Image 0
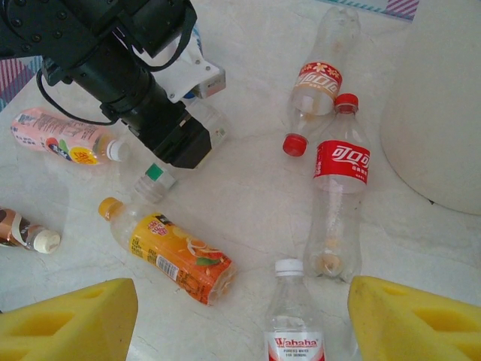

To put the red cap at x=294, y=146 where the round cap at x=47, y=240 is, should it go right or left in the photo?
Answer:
left
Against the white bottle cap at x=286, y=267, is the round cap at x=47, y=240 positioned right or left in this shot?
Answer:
left
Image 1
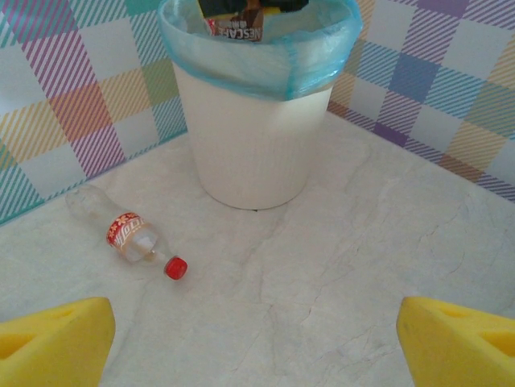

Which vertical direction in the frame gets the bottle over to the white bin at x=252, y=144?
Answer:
up
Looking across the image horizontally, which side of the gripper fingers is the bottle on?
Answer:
left
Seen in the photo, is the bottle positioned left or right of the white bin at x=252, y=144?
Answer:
left
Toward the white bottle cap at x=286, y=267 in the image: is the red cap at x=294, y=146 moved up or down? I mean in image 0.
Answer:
down
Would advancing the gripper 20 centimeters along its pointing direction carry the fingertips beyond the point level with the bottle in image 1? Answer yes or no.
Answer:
no
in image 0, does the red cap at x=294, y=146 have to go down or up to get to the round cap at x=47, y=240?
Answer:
down
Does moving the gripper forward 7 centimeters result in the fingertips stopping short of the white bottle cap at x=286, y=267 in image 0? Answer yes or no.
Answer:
yes
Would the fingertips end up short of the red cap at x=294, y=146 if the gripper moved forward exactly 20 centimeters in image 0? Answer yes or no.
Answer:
yes
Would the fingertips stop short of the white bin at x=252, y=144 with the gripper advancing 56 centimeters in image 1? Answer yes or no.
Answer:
no
